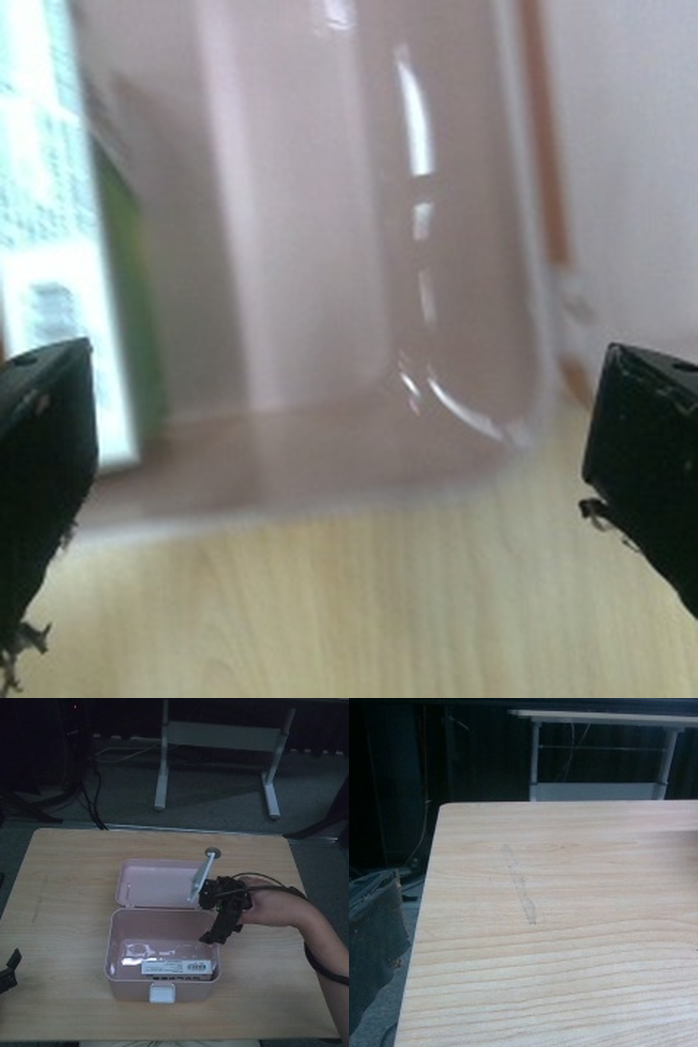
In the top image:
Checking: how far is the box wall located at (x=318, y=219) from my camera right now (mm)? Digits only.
259
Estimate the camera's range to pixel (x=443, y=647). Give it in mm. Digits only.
276
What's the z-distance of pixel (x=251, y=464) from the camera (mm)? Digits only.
258
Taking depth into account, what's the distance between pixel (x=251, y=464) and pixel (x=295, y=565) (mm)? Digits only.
47
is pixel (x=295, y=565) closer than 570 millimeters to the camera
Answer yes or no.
yes
